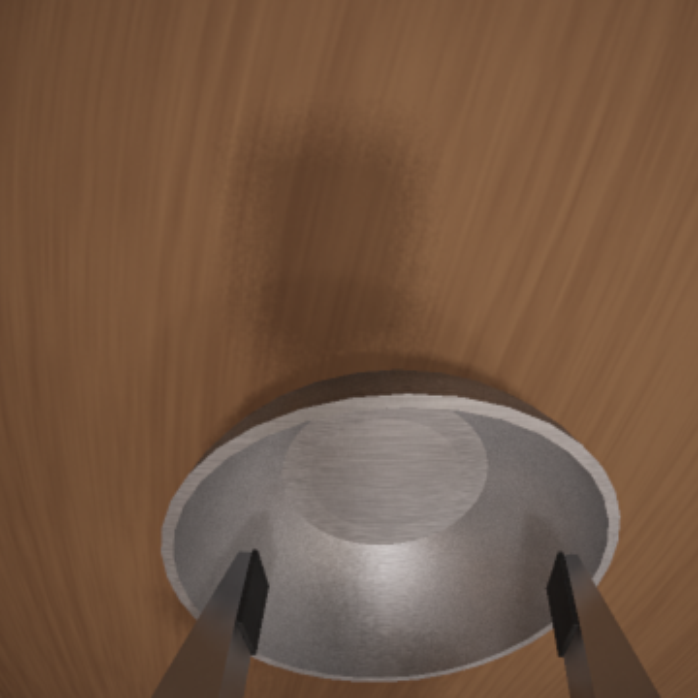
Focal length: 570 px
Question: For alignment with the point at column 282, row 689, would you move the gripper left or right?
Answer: It's left for the point at column 282, row 689.

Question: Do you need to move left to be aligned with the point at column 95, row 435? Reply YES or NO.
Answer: YES

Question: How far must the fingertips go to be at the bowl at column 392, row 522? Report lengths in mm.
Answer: Distance is 38 millimeters.

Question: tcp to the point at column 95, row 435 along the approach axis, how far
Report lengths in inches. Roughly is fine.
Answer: Around 1 inch to go.

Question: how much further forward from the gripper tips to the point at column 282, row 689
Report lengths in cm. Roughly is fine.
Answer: Roughly 3 centimeters.

